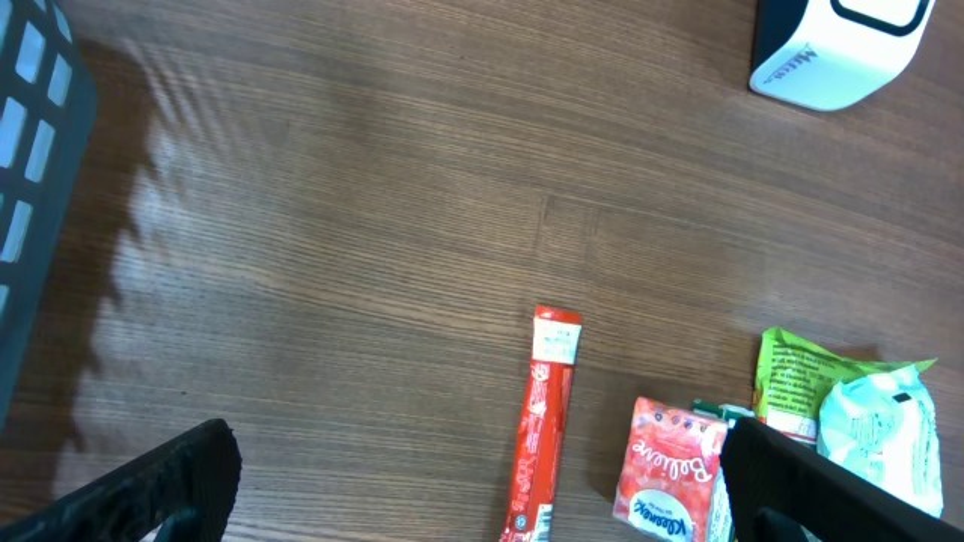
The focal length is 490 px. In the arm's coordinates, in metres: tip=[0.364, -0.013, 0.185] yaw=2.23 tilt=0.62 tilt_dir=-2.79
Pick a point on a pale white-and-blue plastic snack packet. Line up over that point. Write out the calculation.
Pale white-and-blue plastic snack packet: pixel (878, 428)
Where the gripper would land: (409, 371)
Offset right in the picture: about 0.277 m
Offset up in the picture: about -0.033 m
Picture right, in the arm's axes = (cos(yaw), sin(yaw)) = (cos(2.23), sin(2.23)) = (-0.612, 0.790)
Picture up, in the arm's axes = (-sin(yaw), cos(yaw)) = (-0.790, -0.612)
Move = offset right * picture right + offset up * picture up = 0.277 * (-0.612, 0.790) + (-0.033) * (-0.790, -0.612) = (-0.143, 0.239) m
New position = tip + move = (0.364, -0.013) + (-0.143, 0.239) = (0.221, 0.226) m
Distance to move = sqrt((-0.143)^2 + 0.239^2) = 0.279 m
Lined up already (within 0.02 m)? 0.279 >= 0.02, so no
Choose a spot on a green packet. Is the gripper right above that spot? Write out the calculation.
Green packet: pixel (802, 369)
Where the gripper would land: (409, 371)
Offset right in the picture: about 0.251 m
Offset up in the picture: about 0.000 m
Picture right, in the arm's axes = (cos(yaw), sin(yaw)) = (cos(2.23), sin(2.23)) = (-0.612, 0.790)
Picture up, in the arm's axes = (-sin(yaw), cos(yaw)) = (-0.790, -0.612)
Move = offset right * picture right + offset up * picture up = 0.251 * (-0.612, 0.790) + 0.000 * (-0.790, -0.612) = (-0.154, 0.198) m
New position = tip + move = (0.364, -0.013) + (-0.154, 0.198) = (0.210, 0.185) m
Distance to move = sqrt((-0.154)^2 + 0.198^2) = 0.251 m
Lined up (within 0.02 m)? 0.251 >= 0.02, so no
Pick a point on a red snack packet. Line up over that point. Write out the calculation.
Red snack packet: pixel (558, 324)
Where the gripper would land: (409, 371)
Offset right in the picture: about 0.090 m
Offset up in the picture: about 0.029 m
Picture right, in the arm's axes = (cos(yaw), sin(yaw)) = (cos(2.23), sin(2.23)) = (-0.612, 0.790)
Picture up, in the arm's axes = (-sin(yaw), cos(yaw)) = (-0.790, -0.612)
Move = offset right * picture right + offset up * picture up = 0.090 * (-0.612, 0.790) + 0.029 * (-0.790, -0.612) = (-0.078, 0.053) m
New position = tip + move = (0.364, -0.013) + (-0.078, 0.053) = (0.286, 0.040) m
Distance to move = sqrt((-0.078)^2 + 0.053^2) = 0.094 m
Lined up already (within 0.02 m)? 0.094 >= 0.02, so no
